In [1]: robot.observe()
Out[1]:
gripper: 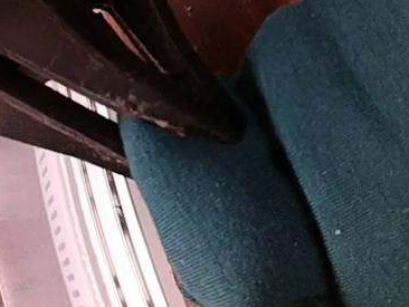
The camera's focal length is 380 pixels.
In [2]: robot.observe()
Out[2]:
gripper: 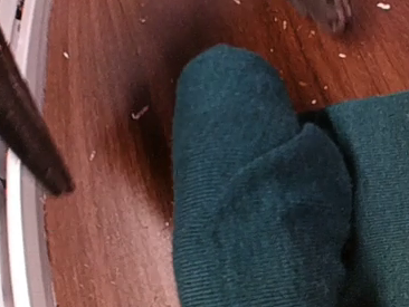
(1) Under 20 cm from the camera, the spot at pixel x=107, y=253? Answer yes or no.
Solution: yes
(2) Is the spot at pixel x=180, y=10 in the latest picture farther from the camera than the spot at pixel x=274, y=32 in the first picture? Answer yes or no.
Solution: yes
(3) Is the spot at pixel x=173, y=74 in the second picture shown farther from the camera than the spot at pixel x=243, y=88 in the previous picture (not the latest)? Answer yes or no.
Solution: yes
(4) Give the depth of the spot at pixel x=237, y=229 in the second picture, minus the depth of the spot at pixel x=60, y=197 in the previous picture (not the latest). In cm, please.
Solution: -17
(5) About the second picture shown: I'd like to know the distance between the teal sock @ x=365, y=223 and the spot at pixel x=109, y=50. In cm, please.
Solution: 13
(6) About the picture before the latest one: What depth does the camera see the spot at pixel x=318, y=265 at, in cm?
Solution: 8
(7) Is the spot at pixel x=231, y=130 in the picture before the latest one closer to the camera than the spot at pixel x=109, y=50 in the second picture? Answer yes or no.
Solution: yes
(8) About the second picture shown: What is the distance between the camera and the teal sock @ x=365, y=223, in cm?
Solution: 9
